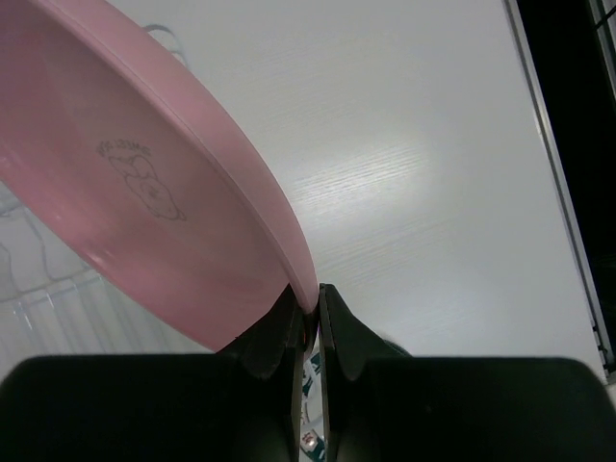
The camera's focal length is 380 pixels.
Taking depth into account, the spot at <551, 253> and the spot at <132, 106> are 53.6 cm apart.
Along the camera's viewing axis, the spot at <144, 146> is 15.5 cm out.
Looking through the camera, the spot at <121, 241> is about 21.7 cm away.
